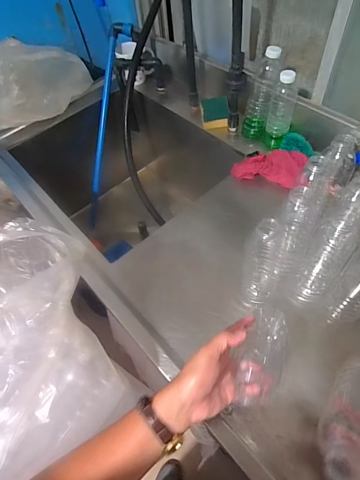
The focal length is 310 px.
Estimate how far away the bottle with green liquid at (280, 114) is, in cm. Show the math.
Edge pixels: (290, 69), (271, 150)
Actual size ≈ 19.4 cm
Apparent size = √((290 − 271)² + (150 − 69)²) = 83 px
Distance = focal length × actual size / apparent size = 310 × 19.4 / 83 = 72.5 cm
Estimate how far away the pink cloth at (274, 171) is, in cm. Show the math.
Edge pixels: (233, 165), (299, 177)
Actual size ≈ 15.4 cm
Apparent size = √((299 − 233)² + (177 − 165)²) = 67 px
Distance = focal length × actual size / apparent size = 310 × 15.4 / 67 = 71.3 cm
